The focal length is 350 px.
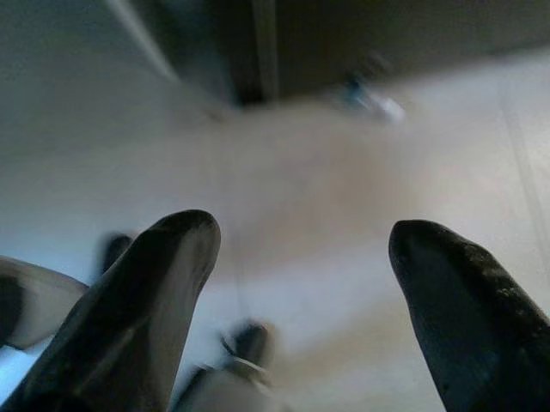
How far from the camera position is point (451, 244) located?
0.08 meters

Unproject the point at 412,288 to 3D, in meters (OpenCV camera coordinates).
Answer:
(0.036, 0.023, 0.091)

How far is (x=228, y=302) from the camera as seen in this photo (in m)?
0.62

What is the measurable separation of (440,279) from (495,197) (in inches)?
25.48

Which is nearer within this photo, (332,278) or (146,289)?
(146,289)

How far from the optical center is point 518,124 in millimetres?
638

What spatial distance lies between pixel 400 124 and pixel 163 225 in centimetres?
63.1

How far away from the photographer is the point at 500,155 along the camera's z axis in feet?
2.06

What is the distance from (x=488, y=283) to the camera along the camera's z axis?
2.55 inches

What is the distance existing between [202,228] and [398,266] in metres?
0.06

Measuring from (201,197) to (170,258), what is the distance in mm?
591

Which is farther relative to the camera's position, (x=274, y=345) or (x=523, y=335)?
(x=274, y=345)

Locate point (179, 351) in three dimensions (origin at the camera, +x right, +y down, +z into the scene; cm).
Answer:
(-2.3, 3.5, 8.1)

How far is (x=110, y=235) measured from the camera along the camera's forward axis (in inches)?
26.09

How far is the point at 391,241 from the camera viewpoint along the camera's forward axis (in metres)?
0.10

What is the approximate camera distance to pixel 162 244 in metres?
0.07

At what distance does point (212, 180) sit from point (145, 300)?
0.60 metres

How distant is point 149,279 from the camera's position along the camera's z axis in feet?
0.21

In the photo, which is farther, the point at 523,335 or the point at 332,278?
the point at 332,278

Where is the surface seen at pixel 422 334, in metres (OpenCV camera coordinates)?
(0.036, 0.032, 0.085)
